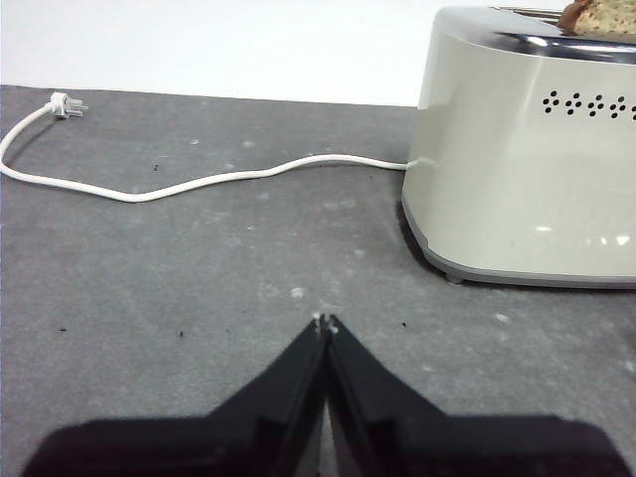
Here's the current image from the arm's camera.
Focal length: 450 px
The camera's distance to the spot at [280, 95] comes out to 71.7 cm.
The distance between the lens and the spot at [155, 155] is 50.6 cm.
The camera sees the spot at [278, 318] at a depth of 30.2 cm.
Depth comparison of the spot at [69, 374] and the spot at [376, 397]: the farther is the spot at [69, 374].
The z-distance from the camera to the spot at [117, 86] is 68.2 cm.
